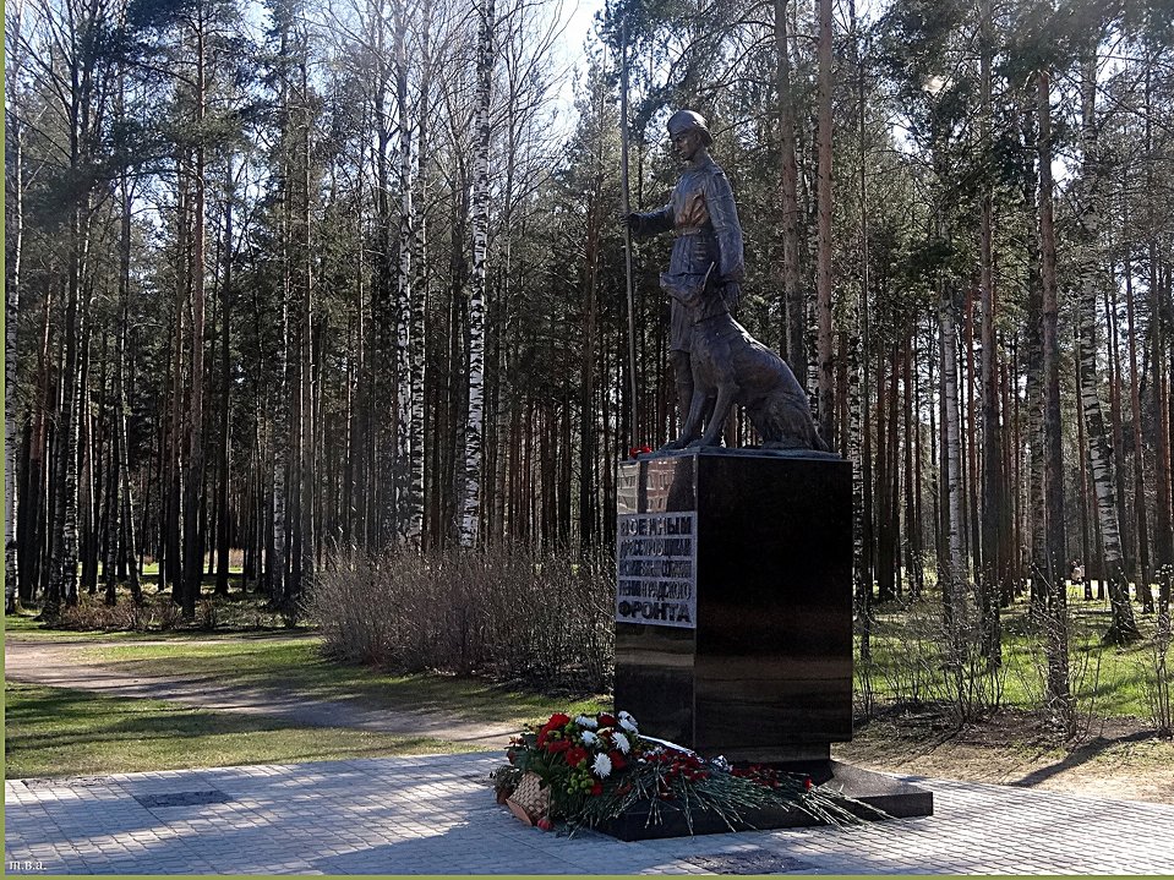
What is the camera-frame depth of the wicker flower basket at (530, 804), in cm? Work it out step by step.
Edge pixels: (529, 772), (529, 825)
Physical span across the view: about 31.4 cm
Apparent span = 825 - 772 = 53 px
Focal length: about 1280 px
Depth = focal length * physical span / apparent span = 1280 * 31.4 / 53 = 758.3 cm
